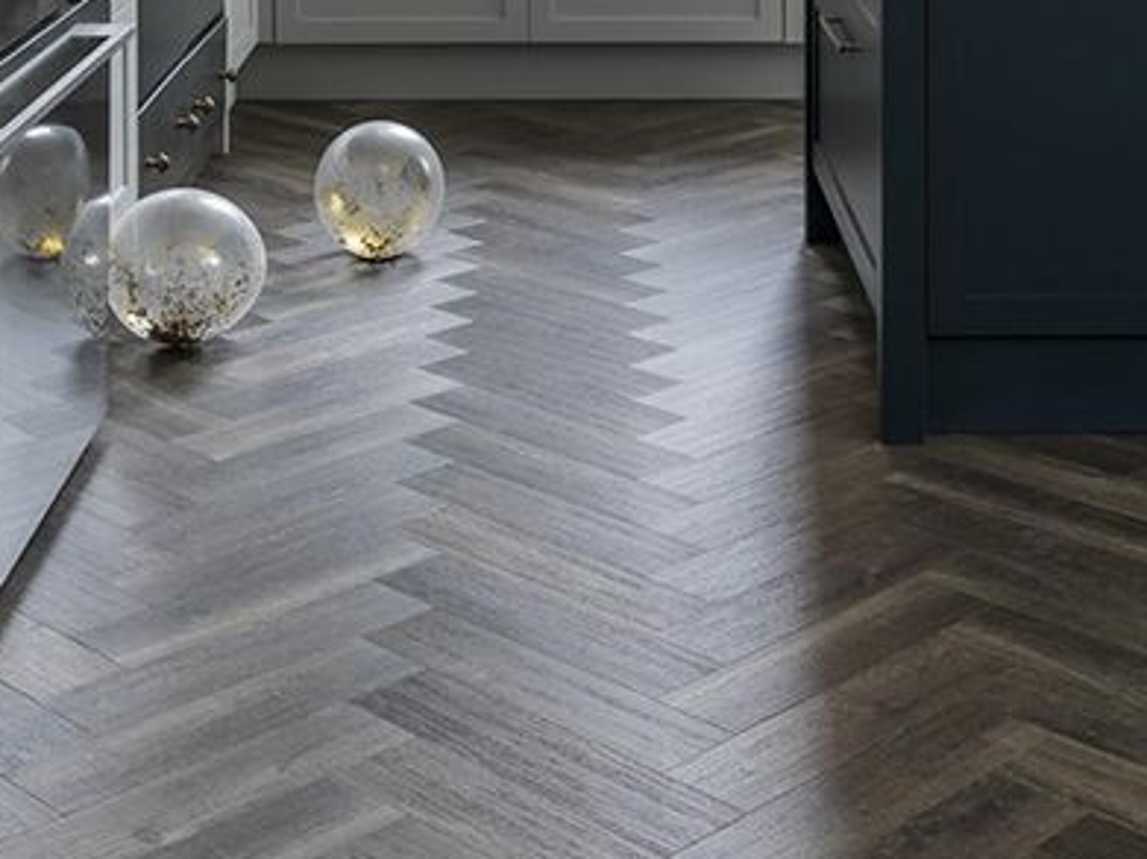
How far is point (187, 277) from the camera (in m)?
3.803
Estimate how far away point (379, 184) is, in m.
4.531
